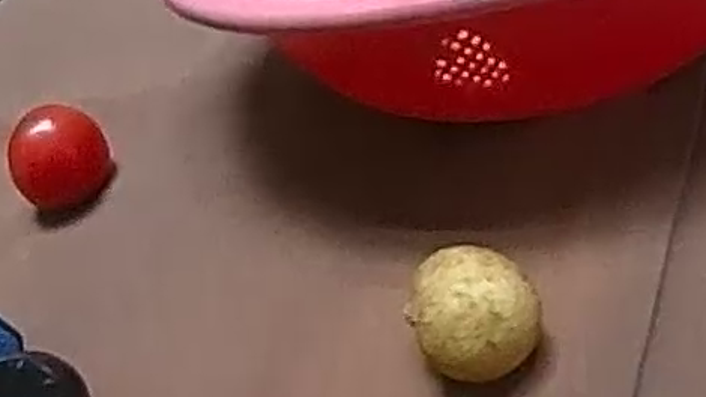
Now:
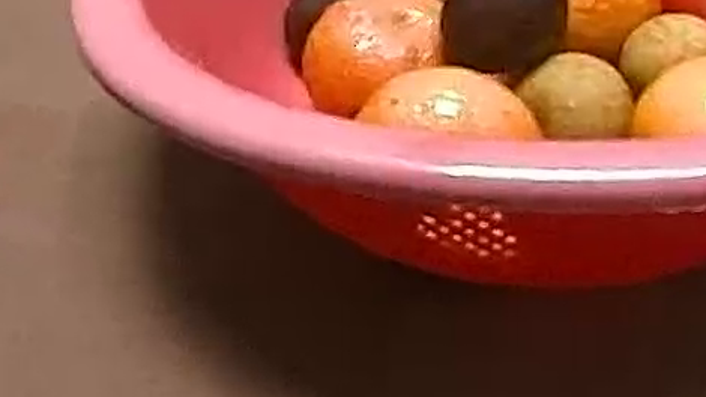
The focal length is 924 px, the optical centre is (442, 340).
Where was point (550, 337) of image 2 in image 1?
[560, 149]
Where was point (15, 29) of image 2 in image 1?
[106, 46]
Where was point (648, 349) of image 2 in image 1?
[636, 142]
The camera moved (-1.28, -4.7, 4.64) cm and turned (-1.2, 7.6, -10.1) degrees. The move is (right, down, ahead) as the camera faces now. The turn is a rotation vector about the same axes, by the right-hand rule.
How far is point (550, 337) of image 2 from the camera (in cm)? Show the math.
Match in image 1: (560, 149)
Lens distortion: small
Without the rotation = (560, 149) rotated by (1.2, -7.6, 10.1) degrees = (471, 144)
Parallax in y = 144 - 337 = -193 px
Pixels from centre = 144 - 340 = -196 px
Depth = (focal length * move down - pixels from centre * move ahead) / parallax = (924 * (-4.7) - (-196) * 4.64) / (-193) = (-4342.8 - (-909.44)) / (-193) = -3433.36 / (-193) = 17.8 cm
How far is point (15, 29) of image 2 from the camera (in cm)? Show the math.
Match in image 1: (106, 46)
Lens distortion: too large to triangulate
Estimated depth ~ 27.5 cm
